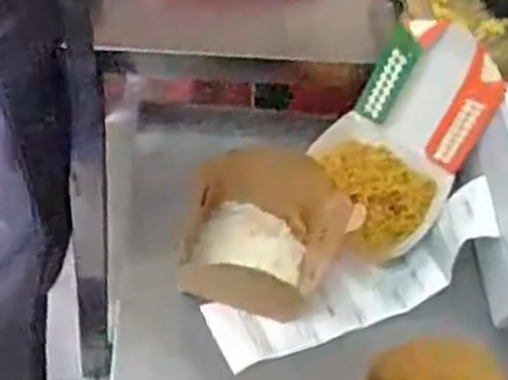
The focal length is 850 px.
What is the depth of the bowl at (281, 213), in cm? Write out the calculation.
Edges: (196, 176), (362, 222)
True span: about 14.7 cm
Apparent span = sqrt((362 - 196)^2 + (222 - 176)^2) = 172 px
Depth = focal length * true span / apparent span = 850 * 14.7 / 172 = 72.6 cm
